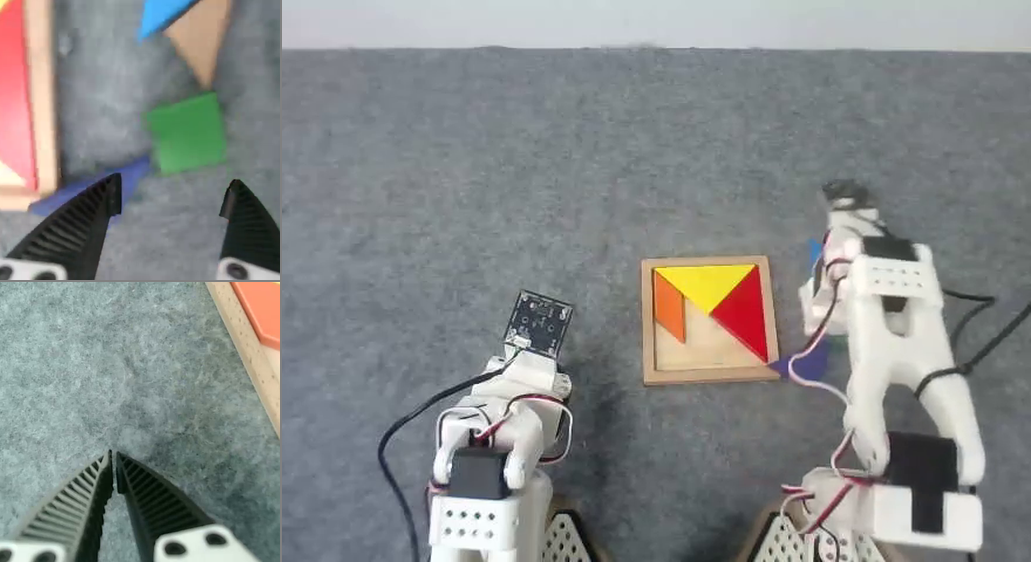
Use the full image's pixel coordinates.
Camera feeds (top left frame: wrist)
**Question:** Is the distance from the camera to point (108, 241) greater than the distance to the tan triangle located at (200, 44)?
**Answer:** Yes

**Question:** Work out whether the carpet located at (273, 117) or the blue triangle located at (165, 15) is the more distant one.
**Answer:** The carpet

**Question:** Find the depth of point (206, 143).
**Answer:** 5.4 in

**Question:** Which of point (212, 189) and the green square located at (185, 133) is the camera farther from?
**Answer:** Point (212, 189)

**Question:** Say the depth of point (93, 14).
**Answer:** 4.8 in

